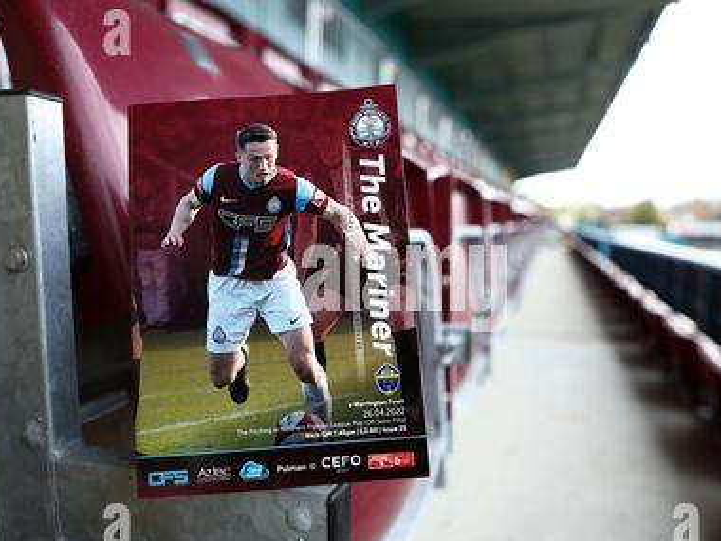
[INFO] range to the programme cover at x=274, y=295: 538 mm
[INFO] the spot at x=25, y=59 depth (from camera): 616 mm
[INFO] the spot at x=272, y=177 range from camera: 531 mm
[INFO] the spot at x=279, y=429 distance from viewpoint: 541 mm
